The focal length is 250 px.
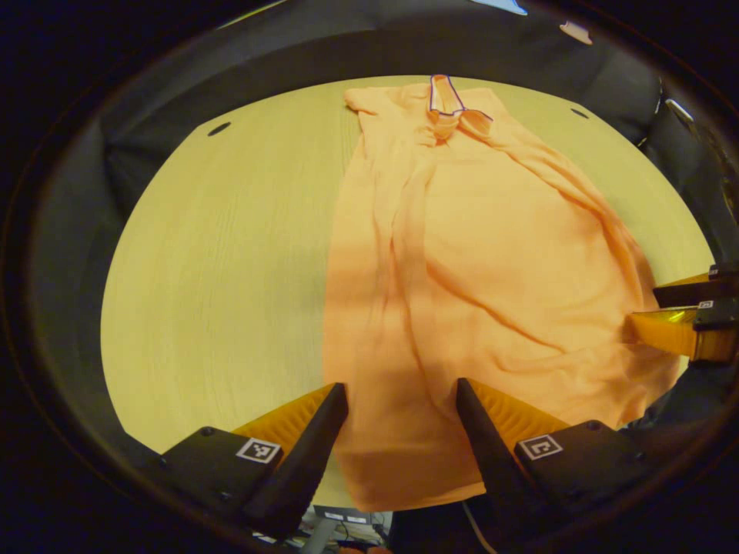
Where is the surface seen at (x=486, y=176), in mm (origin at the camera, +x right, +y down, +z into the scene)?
(112, -114, 204)

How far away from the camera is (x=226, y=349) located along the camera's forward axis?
0.16m

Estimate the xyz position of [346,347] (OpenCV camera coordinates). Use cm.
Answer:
(-1.5, 5.1, 15.3)

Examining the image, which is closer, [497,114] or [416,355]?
[416,355]

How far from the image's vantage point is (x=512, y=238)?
17.1 cm

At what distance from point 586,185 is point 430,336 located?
262mm

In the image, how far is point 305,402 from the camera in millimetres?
116

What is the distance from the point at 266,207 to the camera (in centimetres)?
22.3

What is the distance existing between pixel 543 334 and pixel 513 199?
0.456ft

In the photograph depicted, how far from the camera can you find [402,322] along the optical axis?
0.15 m

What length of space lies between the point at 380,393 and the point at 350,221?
0.482ft

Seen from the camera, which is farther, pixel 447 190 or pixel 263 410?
pixel 447 190

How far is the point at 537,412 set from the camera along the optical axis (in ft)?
0.26

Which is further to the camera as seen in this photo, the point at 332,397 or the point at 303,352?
the point at 303,352

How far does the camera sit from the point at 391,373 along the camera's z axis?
0.14 m

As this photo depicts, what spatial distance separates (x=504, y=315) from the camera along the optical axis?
14.5 centimetres

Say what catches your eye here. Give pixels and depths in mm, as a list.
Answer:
- orange shirt (477, 261): 164 mm
- pale wooden bench (215, 254): 206 mm

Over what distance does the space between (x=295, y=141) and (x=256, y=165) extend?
66mm
